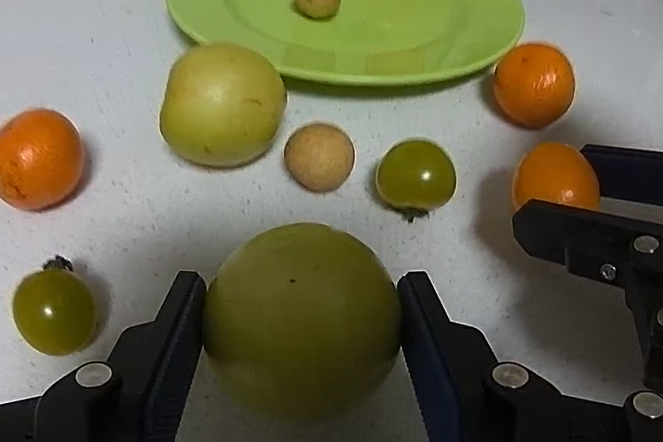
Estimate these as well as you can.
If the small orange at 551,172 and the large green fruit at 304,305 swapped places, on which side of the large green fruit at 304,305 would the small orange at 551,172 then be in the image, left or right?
left

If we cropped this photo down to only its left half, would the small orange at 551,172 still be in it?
no

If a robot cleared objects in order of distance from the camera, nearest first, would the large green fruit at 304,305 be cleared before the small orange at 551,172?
yes

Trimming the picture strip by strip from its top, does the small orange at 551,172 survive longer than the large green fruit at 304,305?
no

